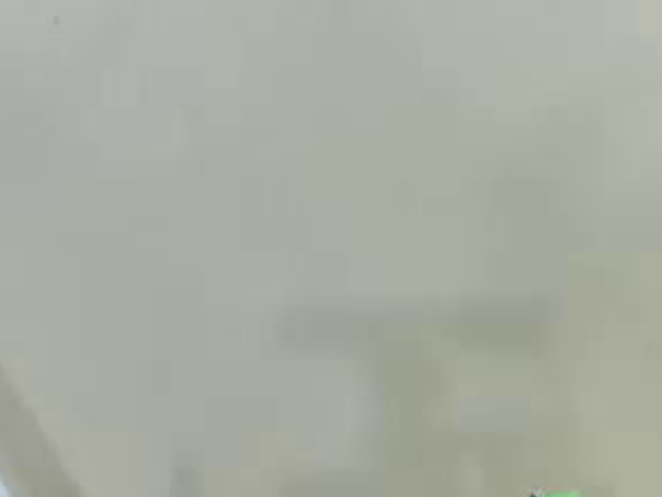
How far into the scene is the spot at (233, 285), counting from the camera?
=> ~10.1 in.
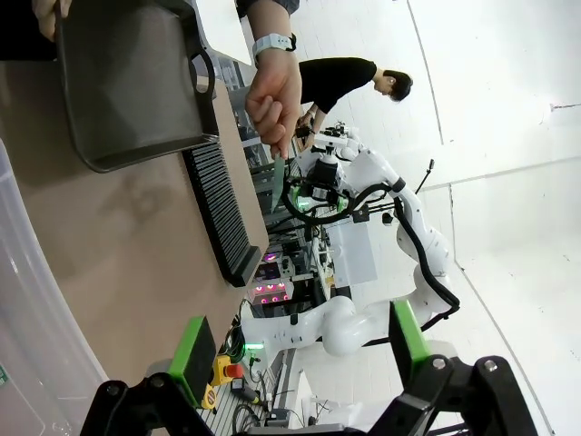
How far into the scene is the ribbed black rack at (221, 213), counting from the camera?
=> ~30.1 in.
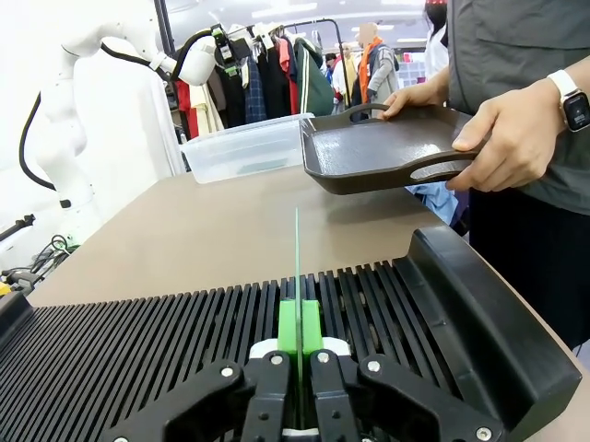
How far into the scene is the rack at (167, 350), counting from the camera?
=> ~8.4 in.
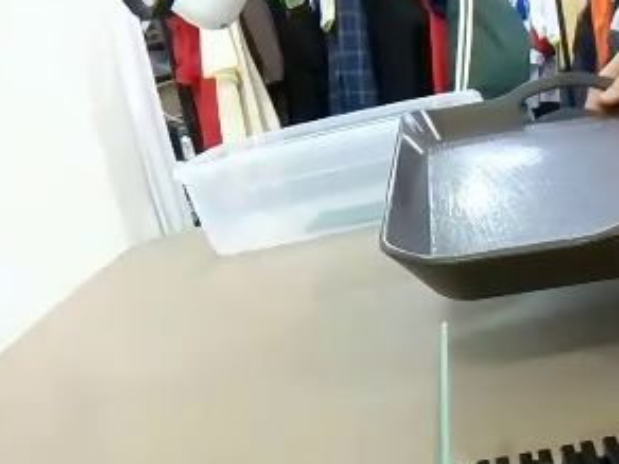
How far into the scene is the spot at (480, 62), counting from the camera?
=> ~70.3 in.
